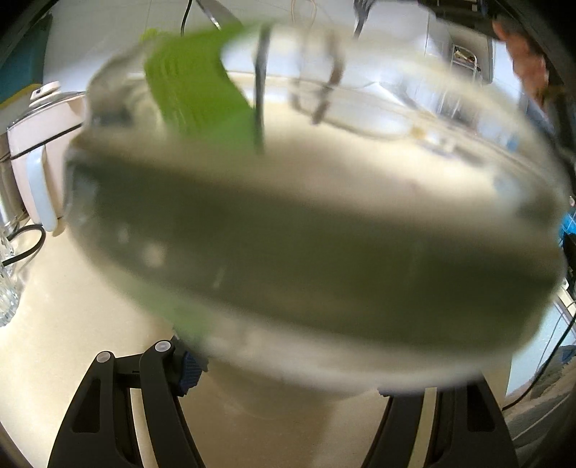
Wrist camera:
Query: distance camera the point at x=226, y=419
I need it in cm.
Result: Its depth is about 10.5 cm.
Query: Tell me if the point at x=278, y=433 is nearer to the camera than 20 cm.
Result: yes
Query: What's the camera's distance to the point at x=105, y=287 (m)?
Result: Around 0.160 m.
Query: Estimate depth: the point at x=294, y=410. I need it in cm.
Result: 11.5 cm from the camera.
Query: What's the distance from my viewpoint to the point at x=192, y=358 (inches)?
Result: Somewhere near 3.2 in.
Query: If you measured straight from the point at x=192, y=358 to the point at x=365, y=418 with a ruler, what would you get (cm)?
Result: That's roughly 12.3 cm.
